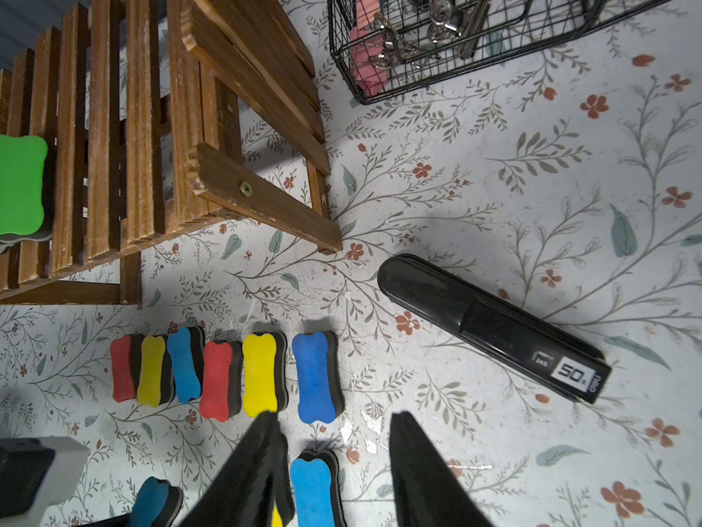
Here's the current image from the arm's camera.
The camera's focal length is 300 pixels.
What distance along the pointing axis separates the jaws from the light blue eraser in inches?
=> 3.0
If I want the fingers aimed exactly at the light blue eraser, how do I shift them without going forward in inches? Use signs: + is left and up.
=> +0.9, -7.3
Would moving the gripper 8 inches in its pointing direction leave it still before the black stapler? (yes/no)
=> no
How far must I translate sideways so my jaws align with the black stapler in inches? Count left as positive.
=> -3.7
